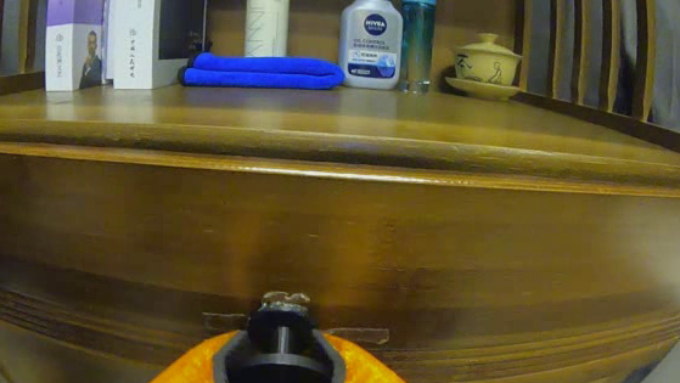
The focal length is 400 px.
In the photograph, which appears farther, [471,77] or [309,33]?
[309,33]

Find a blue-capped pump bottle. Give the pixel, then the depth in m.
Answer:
(371, 32), 0.358 m

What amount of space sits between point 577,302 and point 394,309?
10.2 centimetres

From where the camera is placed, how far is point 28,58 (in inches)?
10.16

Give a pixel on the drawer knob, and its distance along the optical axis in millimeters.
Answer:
(280,330), 148 millimeters

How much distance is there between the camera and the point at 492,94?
399 millimetres

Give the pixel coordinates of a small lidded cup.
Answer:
[487,62]

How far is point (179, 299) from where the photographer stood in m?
0.162

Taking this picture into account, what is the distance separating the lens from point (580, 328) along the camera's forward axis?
0.599 feet

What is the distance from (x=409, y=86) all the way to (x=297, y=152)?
28.3 centimetres

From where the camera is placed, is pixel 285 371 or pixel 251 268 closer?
pixel 285 371

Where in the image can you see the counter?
[475, 135]

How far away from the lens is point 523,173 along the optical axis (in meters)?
0.160

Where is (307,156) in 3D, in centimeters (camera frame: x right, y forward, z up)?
(-1.3, 15.4, 1.6)

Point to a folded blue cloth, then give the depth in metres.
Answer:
(262, 72), 0.318 metres

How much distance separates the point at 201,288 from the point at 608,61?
0.379 metres

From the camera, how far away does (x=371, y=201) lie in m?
0.151

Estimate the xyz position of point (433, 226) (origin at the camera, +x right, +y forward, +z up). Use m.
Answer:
(0.038, 0.156, -0.016)

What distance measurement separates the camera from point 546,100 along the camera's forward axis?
400mm

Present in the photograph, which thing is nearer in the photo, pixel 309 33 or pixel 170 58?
pixel 170 58

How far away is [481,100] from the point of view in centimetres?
39.9

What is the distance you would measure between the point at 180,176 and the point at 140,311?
8.3 centimetres
